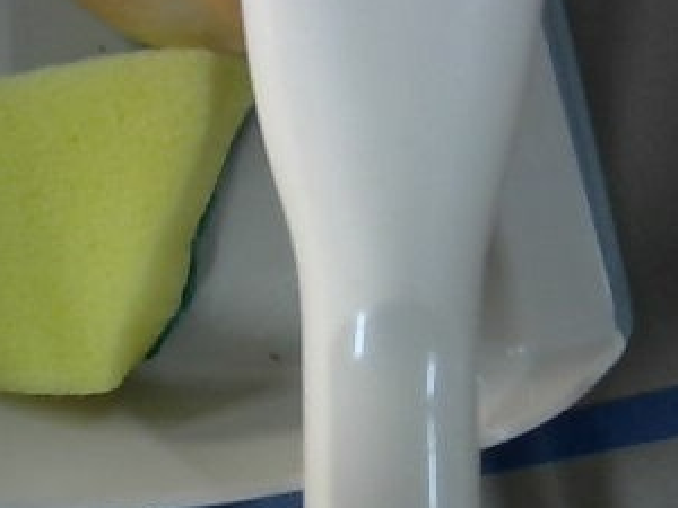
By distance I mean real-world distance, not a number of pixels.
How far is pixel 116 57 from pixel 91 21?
0.022m

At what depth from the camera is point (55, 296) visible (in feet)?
0.691

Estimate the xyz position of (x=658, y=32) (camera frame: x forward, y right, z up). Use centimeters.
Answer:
(20.4, 6.0, 4.2)

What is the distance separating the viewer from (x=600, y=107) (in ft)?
0.682

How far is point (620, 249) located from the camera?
212mm

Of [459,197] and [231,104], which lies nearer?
[459,197]

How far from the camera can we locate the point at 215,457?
20.8cm

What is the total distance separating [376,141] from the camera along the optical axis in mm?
140

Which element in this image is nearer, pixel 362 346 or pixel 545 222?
pixel 362 346

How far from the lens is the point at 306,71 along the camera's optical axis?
140mm

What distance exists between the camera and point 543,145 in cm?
20.7

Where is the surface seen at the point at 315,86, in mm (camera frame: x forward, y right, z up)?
(140, -3, 22)

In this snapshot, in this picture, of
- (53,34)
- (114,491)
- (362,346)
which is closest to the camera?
(362,346)

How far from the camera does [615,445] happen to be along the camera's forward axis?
0.219m

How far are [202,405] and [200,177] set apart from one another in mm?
49

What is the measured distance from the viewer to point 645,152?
0.208 m

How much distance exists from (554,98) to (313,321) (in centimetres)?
8.6

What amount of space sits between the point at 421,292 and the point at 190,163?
0.076 m

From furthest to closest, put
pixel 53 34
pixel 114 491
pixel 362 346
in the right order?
1. pixel 53 34
2. pixel 114 491
3. pixel 362 346

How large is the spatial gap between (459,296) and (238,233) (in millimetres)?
83

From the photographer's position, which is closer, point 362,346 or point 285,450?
point 362,346

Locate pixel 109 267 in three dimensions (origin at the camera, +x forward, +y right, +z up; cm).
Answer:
(20.8, -4.6, -0.3)

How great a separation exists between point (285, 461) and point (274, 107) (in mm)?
85
